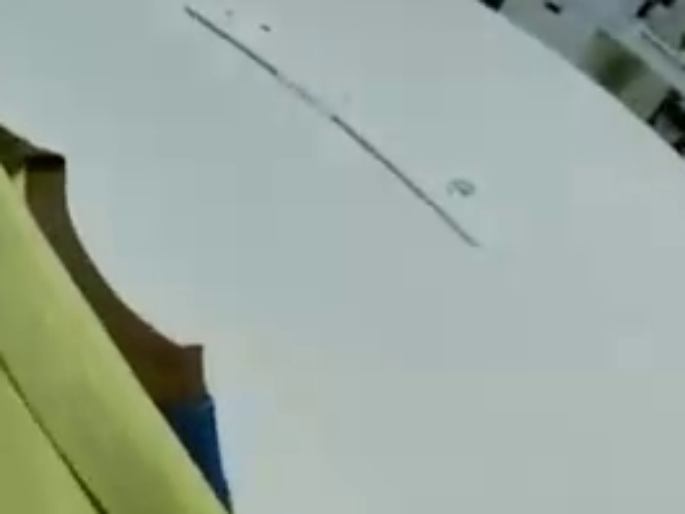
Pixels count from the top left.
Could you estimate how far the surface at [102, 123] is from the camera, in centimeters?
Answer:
about 24.7 centimeters
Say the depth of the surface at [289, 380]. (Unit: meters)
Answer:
about 0.177 meters
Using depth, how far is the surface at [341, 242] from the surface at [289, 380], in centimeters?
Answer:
about 7.9 centimeters
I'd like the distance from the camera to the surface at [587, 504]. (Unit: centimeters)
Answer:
about 18.7 centimeters
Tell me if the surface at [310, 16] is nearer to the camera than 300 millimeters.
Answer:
no
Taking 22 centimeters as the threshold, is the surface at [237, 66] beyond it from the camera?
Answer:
yes
